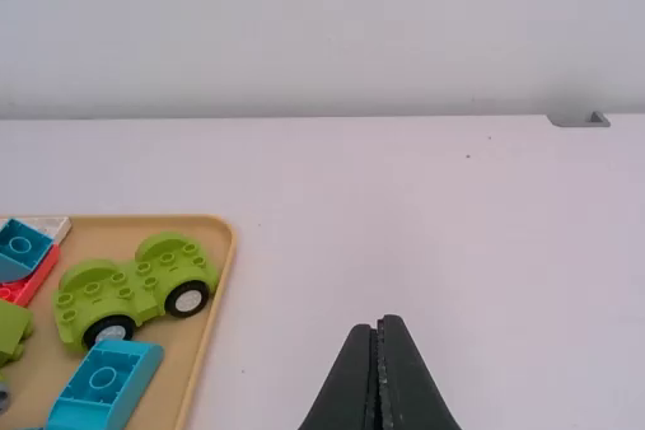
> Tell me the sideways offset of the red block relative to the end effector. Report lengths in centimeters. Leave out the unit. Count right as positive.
-23.4
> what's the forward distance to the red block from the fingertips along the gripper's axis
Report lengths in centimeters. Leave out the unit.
18.6
